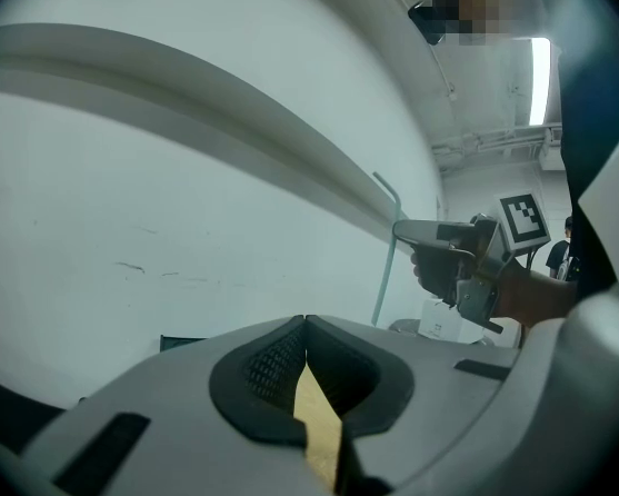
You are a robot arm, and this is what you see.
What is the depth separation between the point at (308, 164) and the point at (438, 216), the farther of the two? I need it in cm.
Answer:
126.3 cm.
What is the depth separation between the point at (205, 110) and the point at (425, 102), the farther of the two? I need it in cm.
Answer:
98.3 cm.
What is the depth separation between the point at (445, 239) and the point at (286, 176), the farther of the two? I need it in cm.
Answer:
40.3 cm.
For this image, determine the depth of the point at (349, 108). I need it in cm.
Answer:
55.4 cm.
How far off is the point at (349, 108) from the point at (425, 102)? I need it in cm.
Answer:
180.0 cm.
